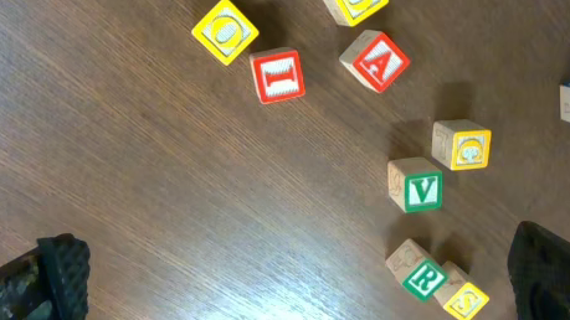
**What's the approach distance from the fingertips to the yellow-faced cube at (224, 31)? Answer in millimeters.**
175

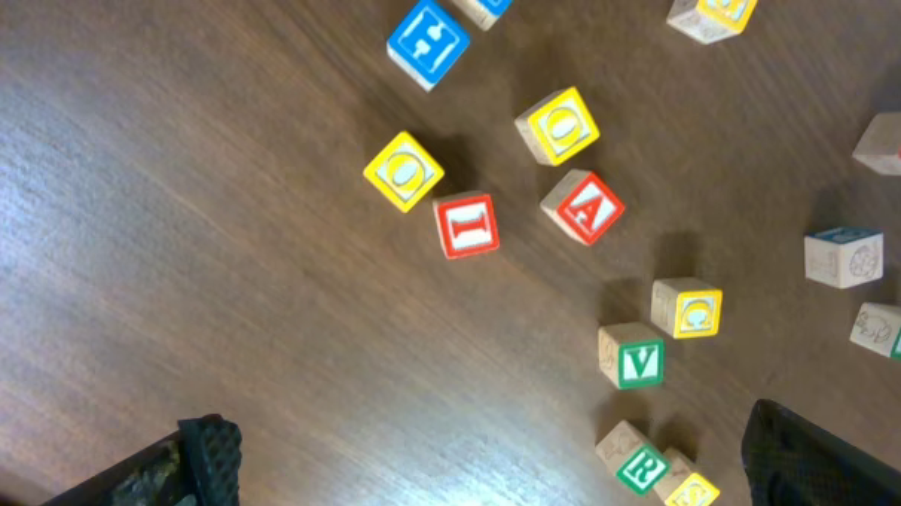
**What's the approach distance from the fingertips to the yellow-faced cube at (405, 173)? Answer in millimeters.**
174

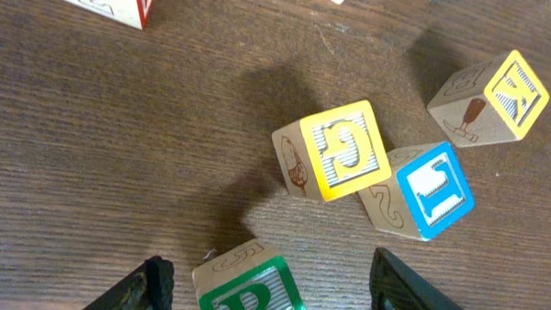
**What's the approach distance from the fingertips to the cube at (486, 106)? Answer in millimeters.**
60

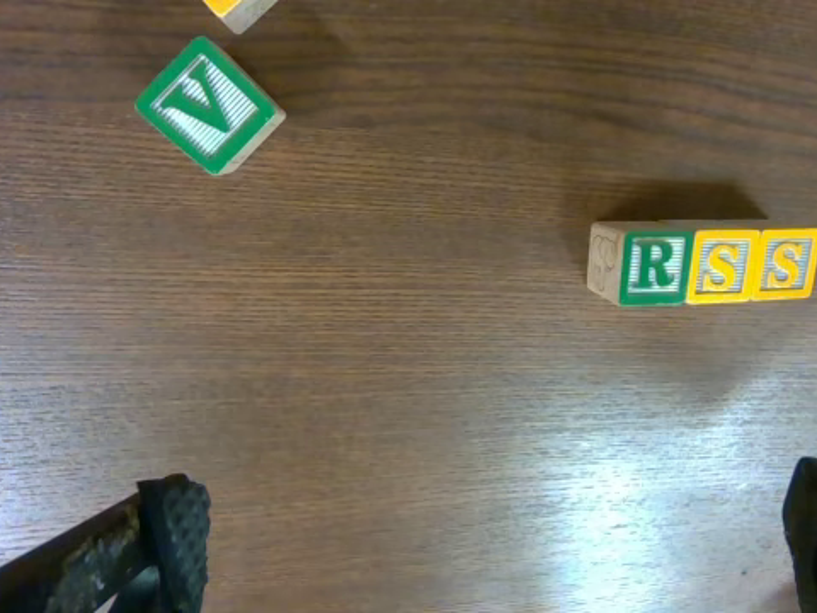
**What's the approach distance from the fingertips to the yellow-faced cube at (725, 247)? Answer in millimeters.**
140

